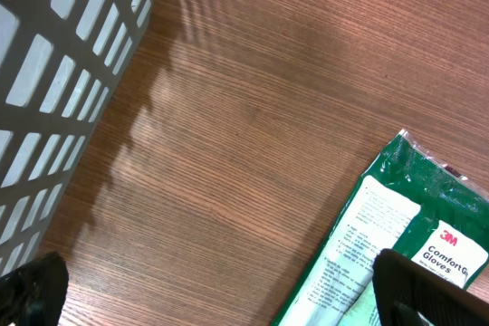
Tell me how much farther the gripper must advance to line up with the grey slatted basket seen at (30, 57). about 5.1 centimetres
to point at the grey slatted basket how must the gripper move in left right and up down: 7.5 centimetres to the left, 5.9 centimetres up
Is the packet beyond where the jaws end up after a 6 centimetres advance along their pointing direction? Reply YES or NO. YES
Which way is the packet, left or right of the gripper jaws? right
